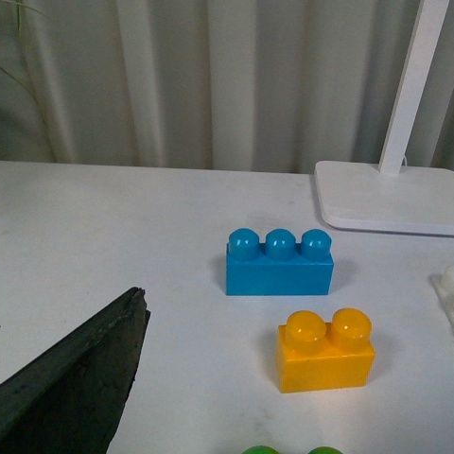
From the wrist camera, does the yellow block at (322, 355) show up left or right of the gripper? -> right
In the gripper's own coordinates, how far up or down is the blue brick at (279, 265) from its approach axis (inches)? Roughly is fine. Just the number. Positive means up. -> -5
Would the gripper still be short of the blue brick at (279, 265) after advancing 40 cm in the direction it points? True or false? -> false
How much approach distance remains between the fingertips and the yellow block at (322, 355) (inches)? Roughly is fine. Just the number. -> 4
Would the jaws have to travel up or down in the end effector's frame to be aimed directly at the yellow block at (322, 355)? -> down
